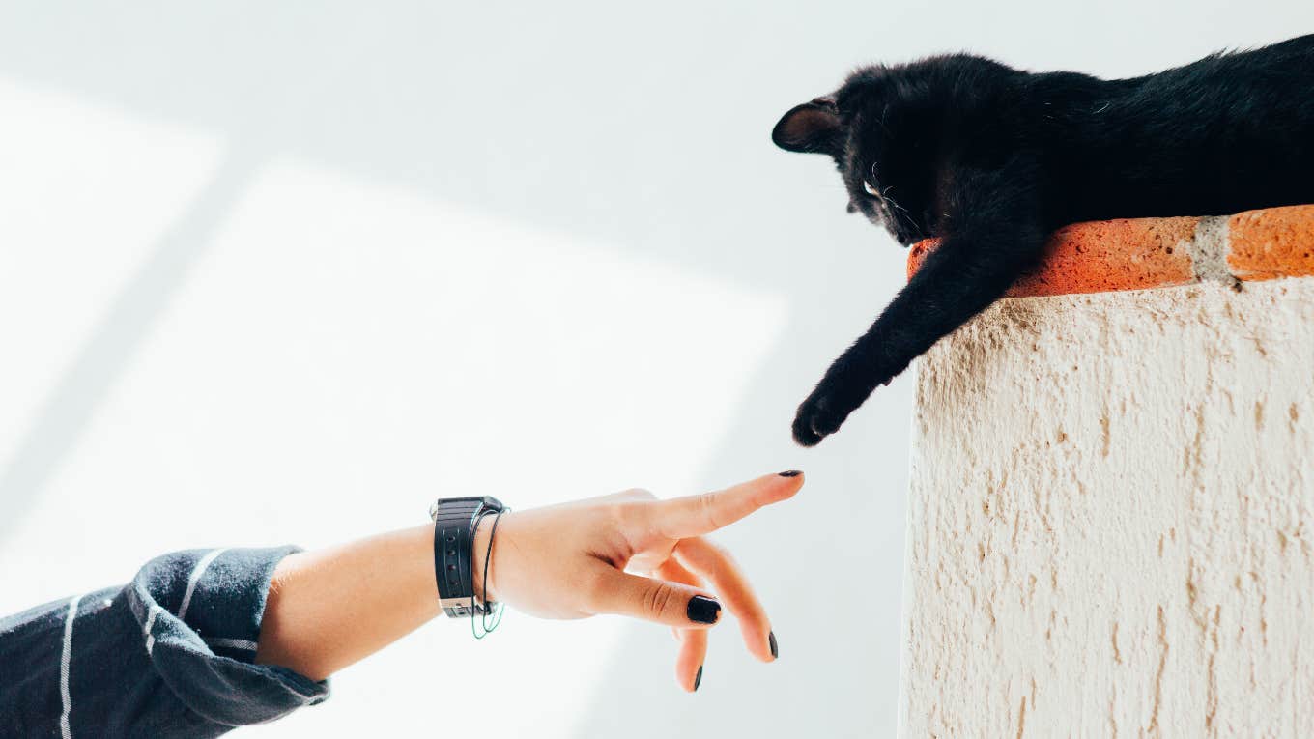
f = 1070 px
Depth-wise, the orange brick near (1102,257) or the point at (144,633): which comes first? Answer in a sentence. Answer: Checking the orange brick near (1102,257) against the point at (144,633), the one with less depth is the orange brick near (1102,257).
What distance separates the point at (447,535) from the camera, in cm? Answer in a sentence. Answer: From where the picture was taken, the point at (447,535) is about 96.5 cm away.
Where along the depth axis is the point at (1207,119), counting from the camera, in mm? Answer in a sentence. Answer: The point at (1207,119) lies at roughly 711 mm from the camera.
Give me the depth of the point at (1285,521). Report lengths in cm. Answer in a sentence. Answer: The camera is separated from the point at (1285,521) by 57.3 cm.
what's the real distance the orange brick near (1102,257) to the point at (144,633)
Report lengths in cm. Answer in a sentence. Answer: The actual distance between the orange brick near (1102,257) and the point at (144,633) is close to 82.6 cm.
